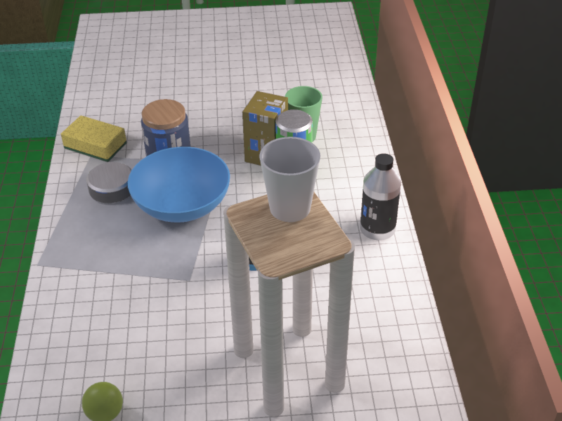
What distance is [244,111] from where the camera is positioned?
1529 millimetres

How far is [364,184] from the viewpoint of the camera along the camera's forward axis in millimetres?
1393

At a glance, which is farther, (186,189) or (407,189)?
(407,189)

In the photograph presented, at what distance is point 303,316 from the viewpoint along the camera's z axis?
1.264 m

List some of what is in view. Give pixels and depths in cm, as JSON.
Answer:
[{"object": "cup", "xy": [290, 187], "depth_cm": 101.7}, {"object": "can", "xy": [109, 182], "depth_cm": 151.4}]

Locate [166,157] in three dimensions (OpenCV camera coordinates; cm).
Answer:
(-21.2, -9.8, 155.0)

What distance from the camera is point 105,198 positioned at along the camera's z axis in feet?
4.956

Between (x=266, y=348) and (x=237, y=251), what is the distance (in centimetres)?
13.3

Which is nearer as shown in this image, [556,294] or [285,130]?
[285,130]

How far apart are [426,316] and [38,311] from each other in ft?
2.020

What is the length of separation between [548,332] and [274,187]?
140.4 centimetres

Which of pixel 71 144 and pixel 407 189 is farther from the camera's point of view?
pixel 407 189

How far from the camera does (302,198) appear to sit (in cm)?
103.8

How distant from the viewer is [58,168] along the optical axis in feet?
5.257

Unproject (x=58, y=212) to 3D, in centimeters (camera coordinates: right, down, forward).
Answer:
(-40.0, 0.3, 151.1)

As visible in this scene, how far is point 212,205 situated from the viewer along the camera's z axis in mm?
1441

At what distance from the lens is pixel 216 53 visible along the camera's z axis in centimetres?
189.5

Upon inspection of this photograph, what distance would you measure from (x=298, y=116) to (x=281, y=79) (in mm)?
327
